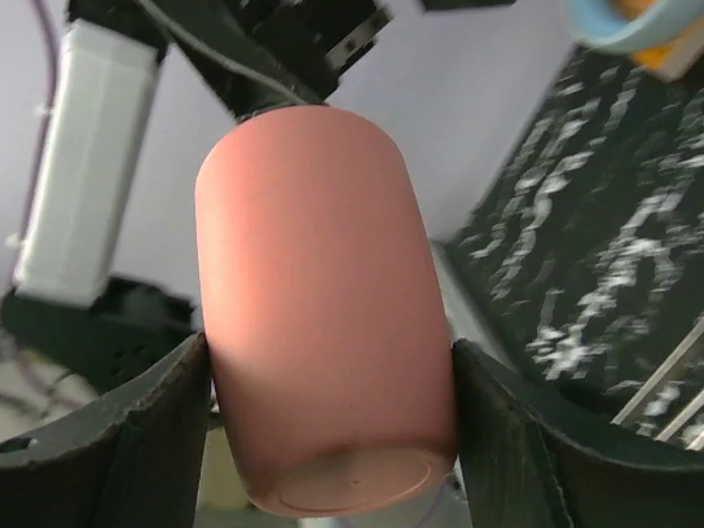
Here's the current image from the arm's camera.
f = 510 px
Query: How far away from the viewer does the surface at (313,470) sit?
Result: Roughly 10.9cm from the viewpoint.
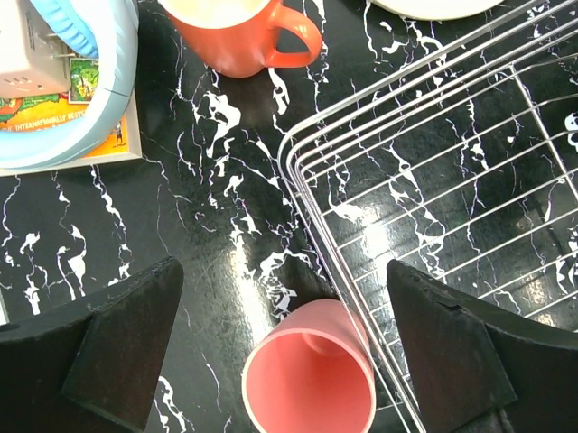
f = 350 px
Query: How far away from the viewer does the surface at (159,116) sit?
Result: Roughly 31.2cm from the viewpoint.
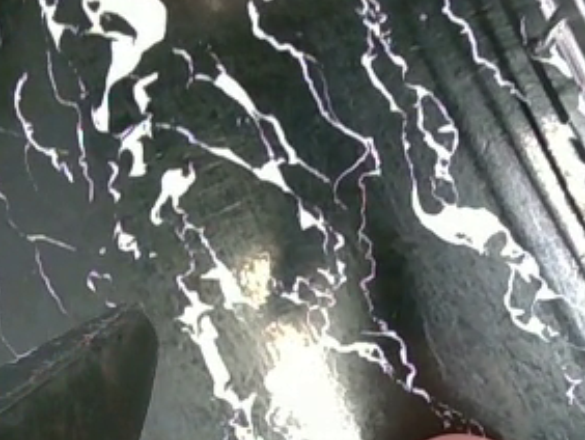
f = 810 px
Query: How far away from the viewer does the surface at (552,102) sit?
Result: Roughly 27.4cm from the viewpoint.
